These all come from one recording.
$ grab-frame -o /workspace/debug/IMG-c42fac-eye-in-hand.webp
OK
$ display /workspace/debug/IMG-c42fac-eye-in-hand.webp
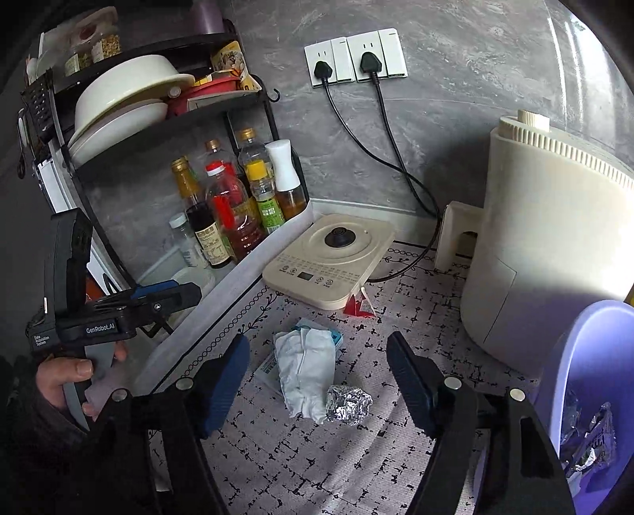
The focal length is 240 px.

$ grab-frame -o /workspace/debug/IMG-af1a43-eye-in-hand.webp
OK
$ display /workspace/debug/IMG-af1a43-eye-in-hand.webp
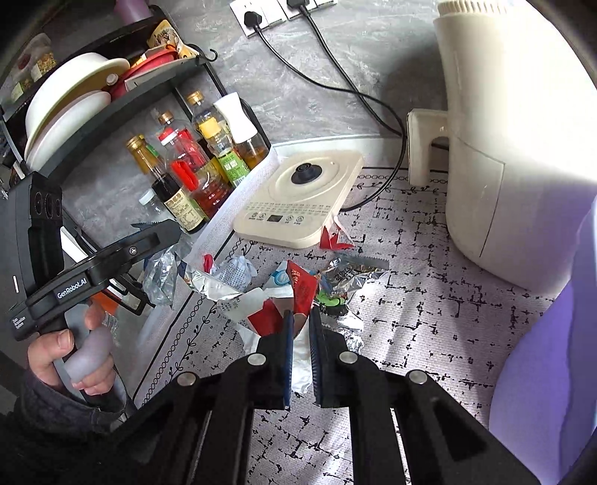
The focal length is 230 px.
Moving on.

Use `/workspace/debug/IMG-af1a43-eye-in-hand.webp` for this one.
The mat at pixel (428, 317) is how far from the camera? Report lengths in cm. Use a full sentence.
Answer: Along the camera's viewing axis, the mat at pixel (428, 317) is 19.7 centimeters out.
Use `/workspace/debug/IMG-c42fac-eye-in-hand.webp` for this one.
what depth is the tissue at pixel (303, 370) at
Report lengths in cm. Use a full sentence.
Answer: The camera's distance to the tissue at pixel (303, 370) comes out to 25.2 centimeters.
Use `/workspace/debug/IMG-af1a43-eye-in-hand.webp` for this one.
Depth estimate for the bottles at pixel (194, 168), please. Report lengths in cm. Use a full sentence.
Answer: The range from the camera to the bottles at pixel (194, 168) is 36.6 centimeters.
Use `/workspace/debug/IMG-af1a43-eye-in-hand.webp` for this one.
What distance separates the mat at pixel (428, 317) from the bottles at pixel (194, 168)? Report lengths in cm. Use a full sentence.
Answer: The direct distance between the mat at pixel (428, 317) and the bottles at pixel (194, 168) works out to 42.4 centimeters.
